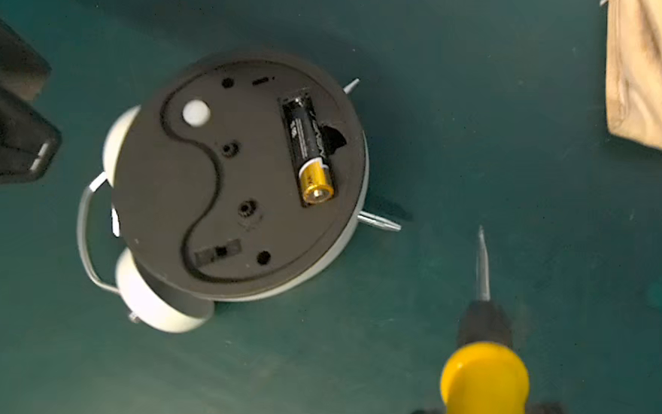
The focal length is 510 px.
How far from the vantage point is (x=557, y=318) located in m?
0.269

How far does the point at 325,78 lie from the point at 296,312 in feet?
0.396

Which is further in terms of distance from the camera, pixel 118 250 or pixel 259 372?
pixel 118 250

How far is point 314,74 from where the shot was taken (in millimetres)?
279

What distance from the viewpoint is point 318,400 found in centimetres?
28.7

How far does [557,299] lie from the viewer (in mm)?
271

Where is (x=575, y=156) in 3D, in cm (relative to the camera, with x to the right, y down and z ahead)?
(15.1, -2.9, 28.8)

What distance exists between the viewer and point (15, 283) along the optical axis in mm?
336

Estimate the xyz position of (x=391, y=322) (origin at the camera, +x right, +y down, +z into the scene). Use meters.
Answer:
(0.036, 0.059, 0.288)

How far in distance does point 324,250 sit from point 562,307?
5.37 inches

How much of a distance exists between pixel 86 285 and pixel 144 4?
171mm

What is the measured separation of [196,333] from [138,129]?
10.5 centimetres

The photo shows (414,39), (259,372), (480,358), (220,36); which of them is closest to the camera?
(480,358)

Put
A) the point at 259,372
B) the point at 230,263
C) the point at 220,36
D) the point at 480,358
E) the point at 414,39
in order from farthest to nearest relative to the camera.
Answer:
the point at 220,36, the point at 414,39, the point at 259,372, the point at 230,263, the point at 480,358

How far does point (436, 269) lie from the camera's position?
28.9 centimetres

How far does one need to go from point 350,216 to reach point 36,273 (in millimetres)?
184

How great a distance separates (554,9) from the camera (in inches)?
12.36

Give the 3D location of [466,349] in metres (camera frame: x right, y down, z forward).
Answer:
(0.026, 0.025, 0.096)

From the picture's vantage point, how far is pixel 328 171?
0.264 m

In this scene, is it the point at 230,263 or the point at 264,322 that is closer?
the point at 230,263

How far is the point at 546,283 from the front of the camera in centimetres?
27.5

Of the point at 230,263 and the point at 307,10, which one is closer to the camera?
the point at 230,263

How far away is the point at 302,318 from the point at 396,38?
17.4cm
